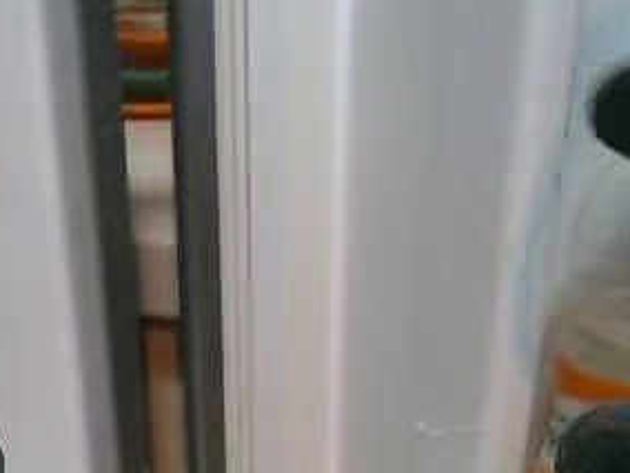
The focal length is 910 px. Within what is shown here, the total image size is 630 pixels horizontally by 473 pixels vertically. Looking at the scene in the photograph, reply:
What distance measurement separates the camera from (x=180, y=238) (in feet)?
0.822

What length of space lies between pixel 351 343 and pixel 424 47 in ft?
0.252

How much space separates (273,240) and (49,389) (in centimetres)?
9.3

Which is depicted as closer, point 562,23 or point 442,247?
point 562,23

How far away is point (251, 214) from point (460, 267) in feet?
0.185

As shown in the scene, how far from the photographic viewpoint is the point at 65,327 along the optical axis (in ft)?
0.869

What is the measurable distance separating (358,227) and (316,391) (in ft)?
0.161

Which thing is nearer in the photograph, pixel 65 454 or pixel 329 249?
pixel 329 249

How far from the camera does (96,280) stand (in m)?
0.262

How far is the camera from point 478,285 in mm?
210

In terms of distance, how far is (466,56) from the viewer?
0.206 metres

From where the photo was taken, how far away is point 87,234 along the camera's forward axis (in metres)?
0.258

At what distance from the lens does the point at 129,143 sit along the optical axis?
0.839ft

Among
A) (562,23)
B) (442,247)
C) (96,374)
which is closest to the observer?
(562,23)

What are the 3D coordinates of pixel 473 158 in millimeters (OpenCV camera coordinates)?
(34, -17, 208)

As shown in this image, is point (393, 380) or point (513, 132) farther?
point (393, 380)

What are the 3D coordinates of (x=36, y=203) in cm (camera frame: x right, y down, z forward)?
(-8.0, -1.0, 25.5)

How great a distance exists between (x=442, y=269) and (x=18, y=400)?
14.6cm

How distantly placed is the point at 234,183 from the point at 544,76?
8.4cm

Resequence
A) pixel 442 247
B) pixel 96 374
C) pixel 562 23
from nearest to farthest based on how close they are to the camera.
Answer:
pixel 562 23
pixel 442 247
pixel 96 374

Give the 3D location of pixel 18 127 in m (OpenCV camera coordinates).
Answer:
(-0.083, -0.030, 0.250)

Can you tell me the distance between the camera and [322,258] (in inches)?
9.35

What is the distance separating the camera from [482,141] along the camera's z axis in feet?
0.669
